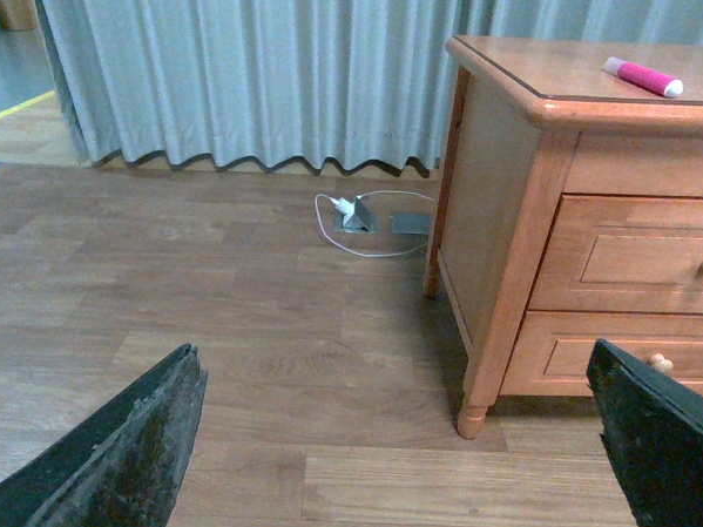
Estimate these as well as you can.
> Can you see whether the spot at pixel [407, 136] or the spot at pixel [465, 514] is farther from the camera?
the spot at pixel [407, 136]
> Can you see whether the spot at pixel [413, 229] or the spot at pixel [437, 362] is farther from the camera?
the spot at pixel [413, 229]
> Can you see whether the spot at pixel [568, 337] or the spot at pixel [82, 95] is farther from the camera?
the spot at pixel [82, 95]
